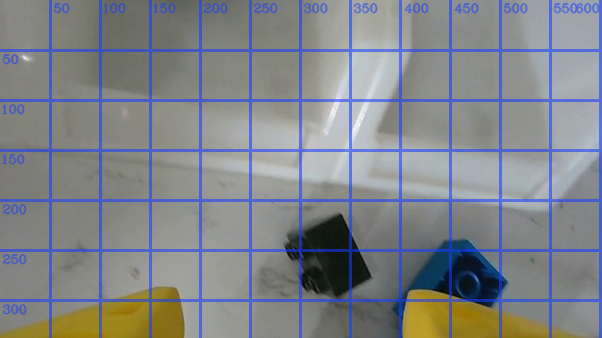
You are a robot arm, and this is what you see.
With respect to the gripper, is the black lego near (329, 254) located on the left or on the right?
right
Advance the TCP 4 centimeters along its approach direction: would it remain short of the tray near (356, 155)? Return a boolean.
true
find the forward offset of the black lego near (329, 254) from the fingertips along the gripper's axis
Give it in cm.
7.2 centimeters
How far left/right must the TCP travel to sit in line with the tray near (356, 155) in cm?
right: 2.5 centimeters
